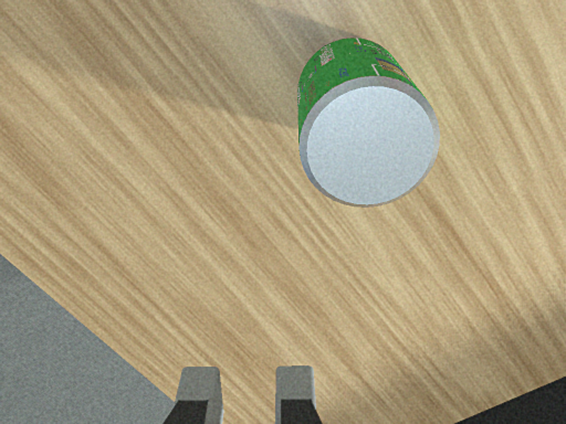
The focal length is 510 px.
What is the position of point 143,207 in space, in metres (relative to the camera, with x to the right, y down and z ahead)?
(-0.112, -0.004, 0.413)

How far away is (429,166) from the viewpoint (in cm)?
27.3

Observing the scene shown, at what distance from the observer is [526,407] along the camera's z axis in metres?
0.659

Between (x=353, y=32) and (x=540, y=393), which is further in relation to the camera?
(x=540, y=393)

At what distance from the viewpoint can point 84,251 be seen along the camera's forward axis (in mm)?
434

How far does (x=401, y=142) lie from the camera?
0.266 meters

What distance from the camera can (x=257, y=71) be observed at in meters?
0.359

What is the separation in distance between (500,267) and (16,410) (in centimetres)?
188.9

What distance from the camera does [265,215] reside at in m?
0.415

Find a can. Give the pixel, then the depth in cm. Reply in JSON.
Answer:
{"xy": [363, 125], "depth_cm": 26.2}

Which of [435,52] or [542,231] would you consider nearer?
[435,52]

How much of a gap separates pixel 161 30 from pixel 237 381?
333 millimetres

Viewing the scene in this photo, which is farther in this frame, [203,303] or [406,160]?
[203,303]

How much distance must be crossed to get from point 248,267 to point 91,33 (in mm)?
217

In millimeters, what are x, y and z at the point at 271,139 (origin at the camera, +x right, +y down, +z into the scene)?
(-9, -54, 383)

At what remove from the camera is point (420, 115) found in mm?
259

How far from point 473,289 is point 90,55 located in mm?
360

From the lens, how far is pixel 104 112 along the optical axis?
0.375 meters
